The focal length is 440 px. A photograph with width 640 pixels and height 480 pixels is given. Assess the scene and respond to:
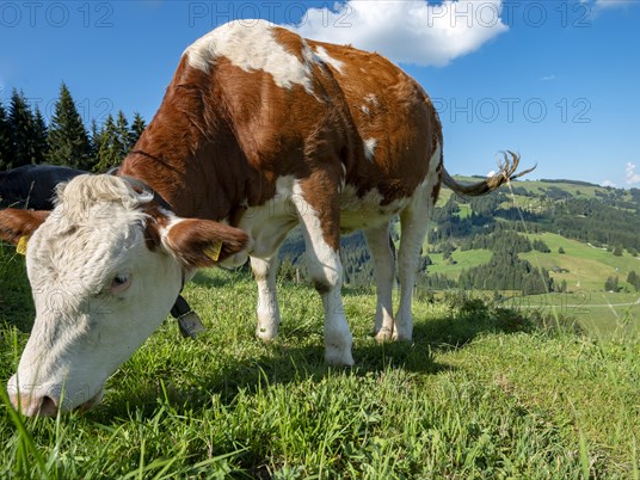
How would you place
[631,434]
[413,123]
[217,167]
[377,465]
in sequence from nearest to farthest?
[377,465] → [631,434] → [217,167] → [413,123]

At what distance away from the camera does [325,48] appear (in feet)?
14.8

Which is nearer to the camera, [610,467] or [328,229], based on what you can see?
[610,467]

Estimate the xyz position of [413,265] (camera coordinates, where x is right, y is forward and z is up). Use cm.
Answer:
(115, 545, -32)

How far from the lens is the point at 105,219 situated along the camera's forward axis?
222 centimetres

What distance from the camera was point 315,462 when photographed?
6.48 feet

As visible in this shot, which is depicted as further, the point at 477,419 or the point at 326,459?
the point at 477,419

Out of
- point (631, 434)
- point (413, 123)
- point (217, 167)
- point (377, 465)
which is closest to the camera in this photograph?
point (377, 465)

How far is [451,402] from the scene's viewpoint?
8.39 ft

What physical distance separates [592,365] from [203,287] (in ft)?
18.6

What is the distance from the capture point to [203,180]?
311 centimetres

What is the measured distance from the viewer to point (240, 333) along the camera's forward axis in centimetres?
410

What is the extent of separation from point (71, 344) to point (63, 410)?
0.30 metres

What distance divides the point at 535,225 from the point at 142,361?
3.69 metres

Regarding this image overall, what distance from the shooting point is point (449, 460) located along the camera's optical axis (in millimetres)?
2040

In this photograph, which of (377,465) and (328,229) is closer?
(377,465)

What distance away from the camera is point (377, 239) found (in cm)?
579

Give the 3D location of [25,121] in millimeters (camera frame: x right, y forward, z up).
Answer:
(-32728, 47723, 13216)

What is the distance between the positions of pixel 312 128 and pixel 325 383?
1.92 meters

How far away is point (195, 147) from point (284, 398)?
71.1 inches

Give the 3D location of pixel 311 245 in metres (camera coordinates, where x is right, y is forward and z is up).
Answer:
(-0.07, 3.54, -0.04)

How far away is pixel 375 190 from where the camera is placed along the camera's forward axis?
4290 millimetres

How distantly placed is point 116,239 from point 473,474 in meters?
2.01
